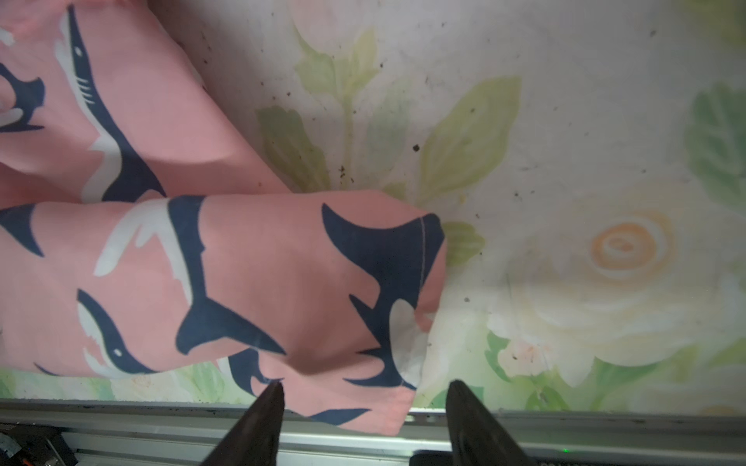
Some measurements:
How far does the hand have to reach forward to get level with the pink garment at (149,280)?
1.8 centimeters
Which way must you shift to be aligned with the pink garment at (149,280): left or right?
left
